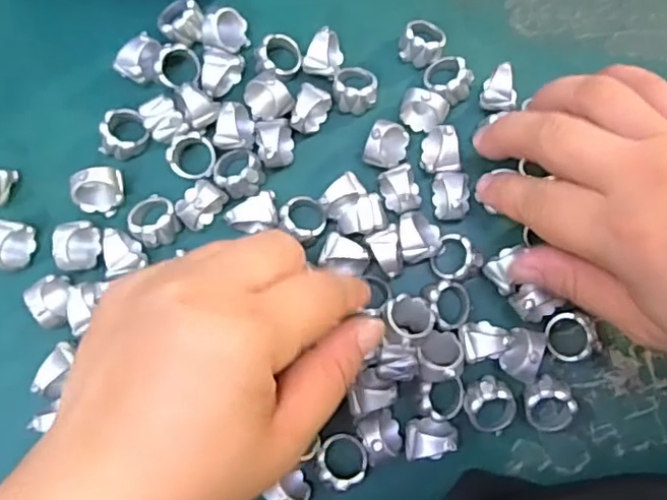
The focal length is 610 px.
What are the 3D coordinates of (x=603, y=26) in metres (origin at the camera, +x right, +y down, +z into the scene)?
(0.135, -0.111, 0.283)

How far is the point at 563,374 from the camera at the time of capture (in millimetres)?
269

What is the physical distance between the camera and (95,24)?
0.994ft

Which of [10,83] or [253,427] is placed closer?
[253,427]

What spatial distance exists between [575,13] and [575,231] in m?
0.142

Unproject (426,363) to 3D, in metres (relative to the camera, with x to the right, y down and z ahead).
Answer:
(0.039, 0.046, 0.256)

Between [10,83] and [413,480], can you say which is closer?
[413,480]

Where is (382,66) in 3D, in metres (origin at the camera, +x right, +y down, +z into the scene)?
(0.025, -0.090, 0.290)

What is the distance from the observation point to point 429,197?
27.9 centimetres

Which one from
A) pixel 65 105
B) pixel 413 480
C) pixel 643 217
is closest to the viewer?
pixel 643 217

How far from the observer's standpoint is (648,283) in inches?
7.60

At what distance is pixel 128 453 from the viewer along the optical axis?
7.38 inches

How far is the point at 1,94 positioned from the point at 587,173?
0.898 feet

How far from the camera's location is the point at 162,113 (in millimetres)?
276

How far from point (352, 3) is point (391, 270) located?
0.451ft

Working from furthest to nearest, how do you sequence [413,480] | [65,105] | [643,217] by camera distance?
[65,105] > [413,480] > [643,217]

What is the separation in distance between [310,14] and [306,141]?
66mm

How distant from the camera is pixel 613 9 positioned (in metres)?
0.283

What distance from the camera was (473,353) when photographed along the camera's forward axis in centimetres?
25.8

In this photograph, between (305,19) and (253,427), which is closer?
(253,427)

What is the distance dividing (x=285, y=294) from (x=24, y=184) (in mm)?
171

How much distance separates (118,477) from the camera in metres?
0.187

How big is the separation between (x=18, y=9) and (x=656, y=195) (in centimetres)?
30.3
